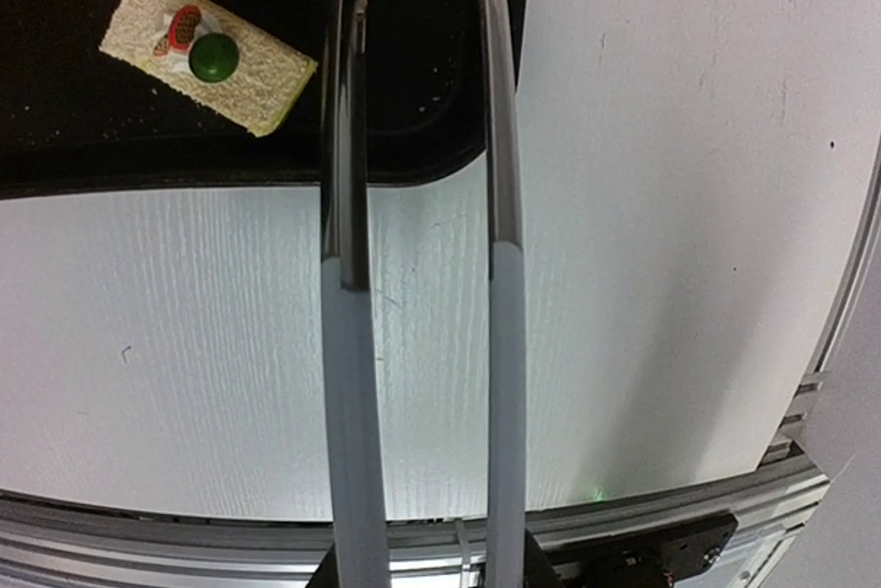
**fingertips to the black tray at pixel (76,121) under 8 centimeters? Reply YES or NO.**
NO.

